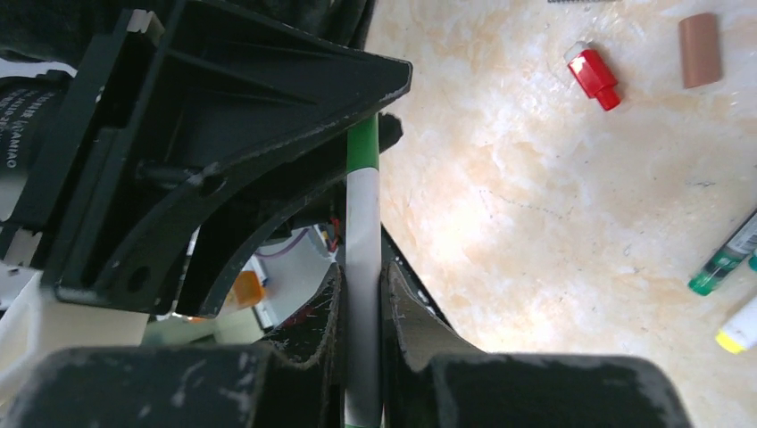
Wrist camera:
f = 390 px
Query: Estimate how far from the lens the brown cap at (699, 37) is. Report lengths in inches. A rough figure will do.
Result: 7in
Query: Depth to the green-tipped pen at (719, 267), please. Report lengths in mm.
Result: 181mm
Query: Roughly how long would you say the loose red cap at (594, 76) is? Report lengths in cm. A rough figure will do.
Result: 4cm
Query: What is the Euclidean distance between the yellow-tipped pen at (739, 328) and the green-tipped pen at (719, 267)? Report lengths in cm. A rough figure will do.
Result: 3cm
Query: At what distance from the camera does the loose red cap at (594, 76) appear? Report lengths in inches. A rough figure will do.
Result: 8in
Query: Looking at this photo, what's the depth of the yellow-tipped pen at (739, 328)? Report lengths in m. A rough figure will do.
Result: 0.18m
